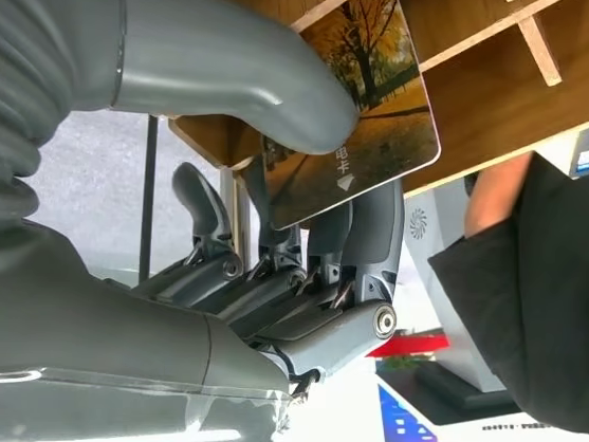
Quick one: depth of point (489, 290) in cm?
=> 67.1 cm.
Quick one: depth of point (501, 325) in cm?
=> 65.7 cm.
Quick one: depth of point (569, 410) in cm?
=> 58.7 cm.
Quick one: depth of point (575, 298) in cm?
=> 59.9 cm.
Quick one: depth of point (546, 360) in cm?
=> 61.0 cm.
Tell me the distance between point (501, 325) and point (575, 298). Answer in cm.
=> 11.2 cm.
